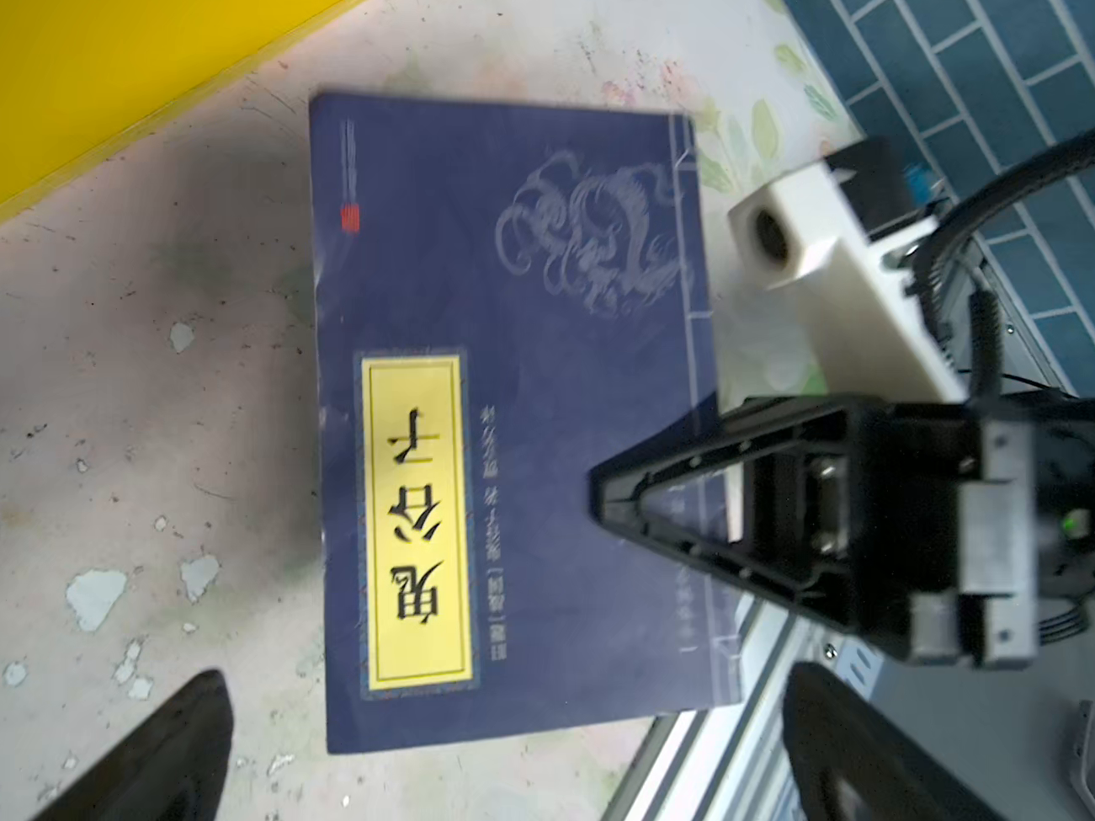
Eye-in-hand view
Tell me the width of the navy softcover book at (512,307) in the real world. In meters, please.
0.128 m

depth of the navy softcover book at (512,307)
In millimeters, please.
180 mm

